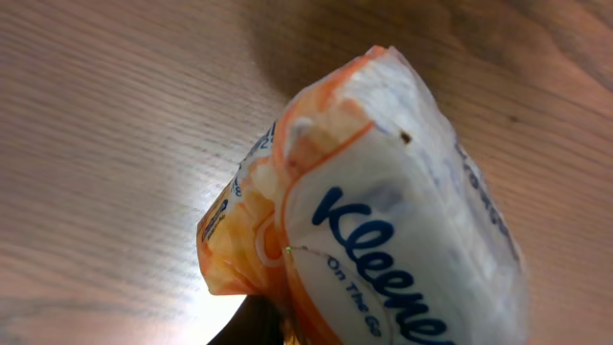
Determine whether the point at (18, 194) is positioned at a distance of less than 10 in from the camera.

yes

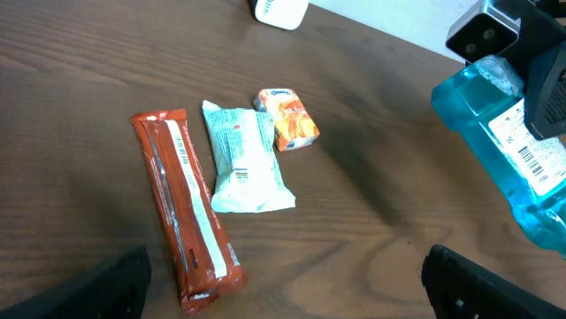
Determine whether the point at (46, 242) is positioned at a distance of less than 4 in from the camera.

no

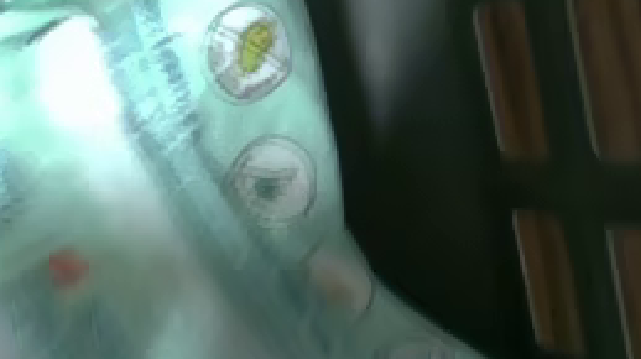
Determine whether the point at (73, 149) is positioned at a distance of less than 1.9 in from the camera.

no

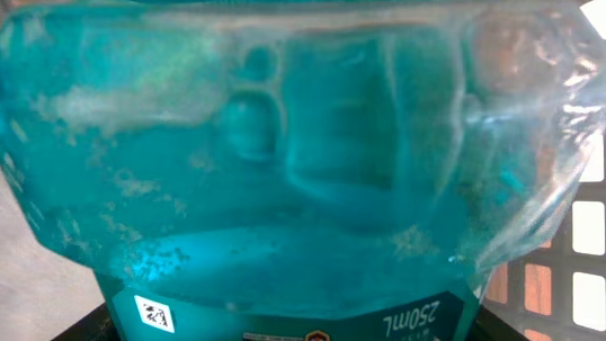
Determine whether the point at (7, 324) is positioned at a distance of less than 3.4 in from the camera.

no

